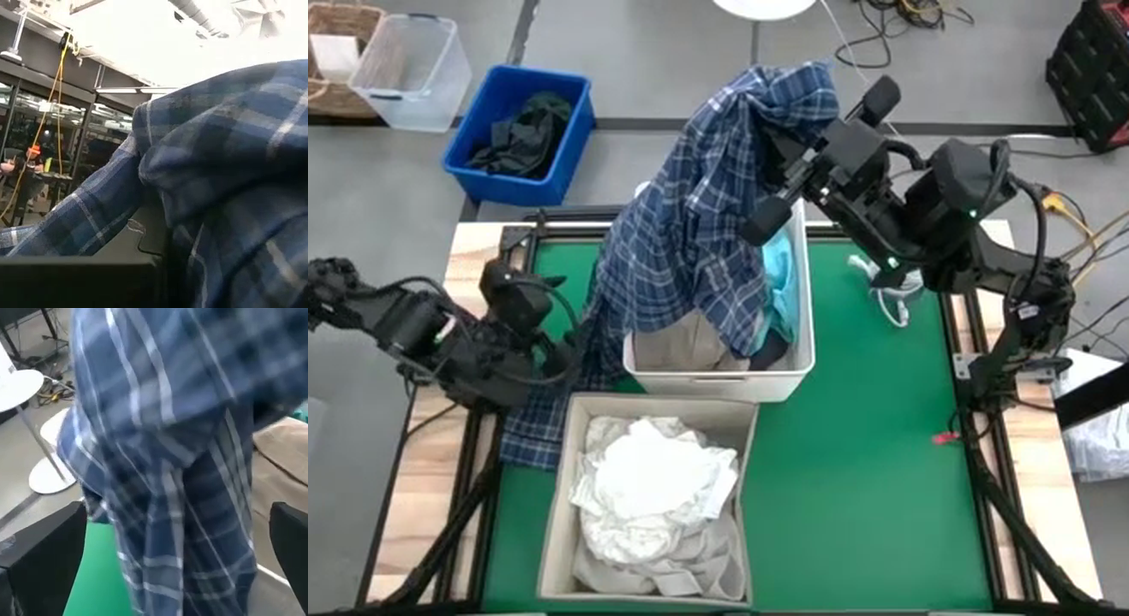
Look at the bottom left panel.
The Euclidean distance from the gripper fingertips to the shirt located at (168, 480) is 2.8 centimeters.
